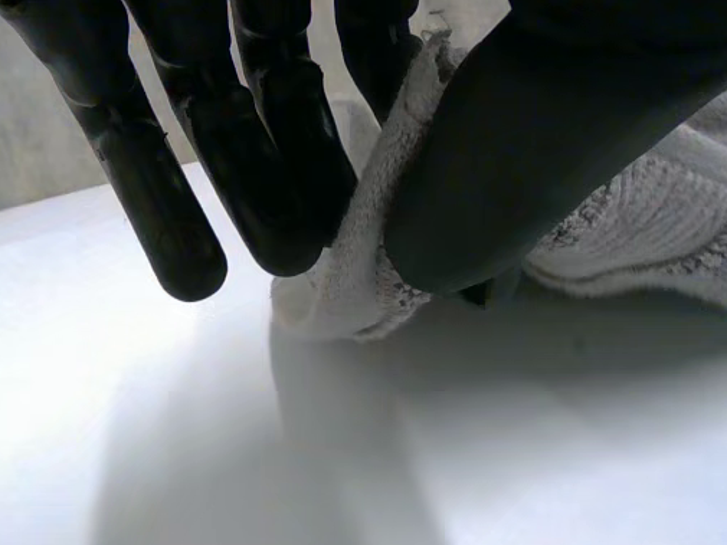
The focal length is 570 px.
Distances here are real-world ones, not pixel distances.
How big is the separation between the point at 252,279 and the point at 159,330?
71 millimetres

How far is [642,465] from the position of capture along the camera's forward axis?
0.206 metres

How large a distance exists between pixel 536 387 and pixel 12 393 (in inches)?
10.68

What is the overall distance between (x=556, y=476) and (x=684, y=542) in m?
0.043

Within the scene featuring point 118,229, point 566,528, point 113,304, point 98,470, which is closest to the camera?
point 566,528

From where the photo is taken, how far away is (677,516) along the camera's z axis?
18.6cm

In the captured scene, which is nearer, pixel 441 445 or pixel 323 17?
pixel 441 445

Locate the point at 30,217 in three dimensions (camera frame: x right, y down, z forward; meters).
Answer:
(-0.343, -0.057, 0.574)

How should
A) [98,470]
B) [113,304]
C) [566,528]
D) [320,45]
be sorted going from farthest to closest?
[320,45] → [113,304] → [98,470] → [566,528]

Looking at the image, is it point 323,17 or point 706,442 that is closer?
point 706,442

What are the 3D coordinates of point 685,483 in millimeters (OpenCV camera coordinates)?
(112, 74, 196)

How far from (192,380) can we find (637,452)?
205mm

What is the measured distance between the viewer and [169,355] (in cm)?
30.9

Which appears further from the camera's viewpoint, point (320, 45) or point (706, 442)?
point (320, 45)

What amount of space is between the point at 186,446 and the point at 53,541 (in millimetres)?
59

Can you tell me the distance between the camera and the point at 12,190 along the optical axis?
0.613 m

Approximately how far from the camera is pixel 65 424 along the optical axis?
0.884ft

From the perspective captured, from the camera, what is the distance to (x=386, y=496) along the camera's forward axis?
8.18 inches

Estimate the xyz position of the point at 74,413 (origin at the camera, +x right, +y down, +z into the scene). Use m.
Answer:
(-0.144, 0.070, 0.276)

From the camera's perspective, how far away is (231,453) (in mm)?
238

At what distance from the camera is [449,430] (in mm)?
233

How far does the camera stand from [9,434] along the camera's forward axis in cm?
26.9

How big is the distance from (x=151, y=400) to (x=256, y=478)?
83 mm
